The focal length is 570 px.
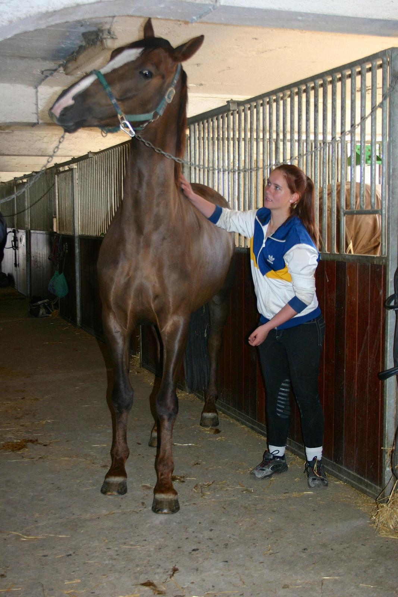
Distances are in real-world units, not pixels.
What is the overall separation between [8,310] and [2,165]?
11.9 feet

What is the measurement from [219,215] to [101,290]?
0.81m

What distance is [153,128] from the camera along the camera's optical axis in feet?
8.21

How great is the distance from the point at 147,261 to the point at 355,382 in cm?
114

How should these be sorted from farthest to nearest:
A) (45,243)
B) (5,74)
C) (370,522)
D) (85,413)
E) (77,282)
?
1. (45,243)
2. (77,282)
3. (5,74)
4. (85,413)
5. (370,522)

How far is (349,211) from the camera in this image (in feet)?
8.77

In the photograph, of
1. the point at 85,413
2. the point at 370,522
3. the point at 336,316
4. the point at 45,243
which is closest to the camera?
the point at 370,522

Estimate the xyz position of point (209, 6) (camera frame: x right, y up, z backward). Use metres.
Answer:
(0.04, 1.03, -2.00)

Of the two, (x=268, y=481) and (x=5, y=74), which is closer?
(x=268, y=481)

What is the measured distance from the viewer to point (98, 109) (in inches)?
89.4

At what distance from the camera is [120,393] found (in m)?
2.77

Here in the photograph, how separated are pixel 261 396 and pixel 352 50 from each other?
254cm

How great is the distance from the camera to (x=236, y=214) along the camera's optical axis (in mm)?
3070

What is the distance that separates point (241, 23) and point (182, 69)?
0.44 meters

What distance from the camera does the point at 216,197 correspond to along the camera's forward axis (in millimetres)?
3793

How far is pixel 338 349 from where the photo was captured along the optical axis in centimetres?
281

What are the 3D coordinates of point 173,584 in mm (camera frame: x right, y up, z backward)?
(-89, -983, -1945)

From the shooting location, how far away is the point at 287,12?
6.85 ft

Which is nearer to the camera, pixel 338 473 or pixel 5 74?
pixel 338 473

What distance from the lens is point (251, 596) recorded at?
6.20 feet

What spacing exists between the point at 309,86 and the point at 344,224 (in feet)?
2.49

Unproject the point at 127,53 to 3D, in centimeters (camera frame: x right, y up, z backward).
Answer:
(-29, 100, -232)
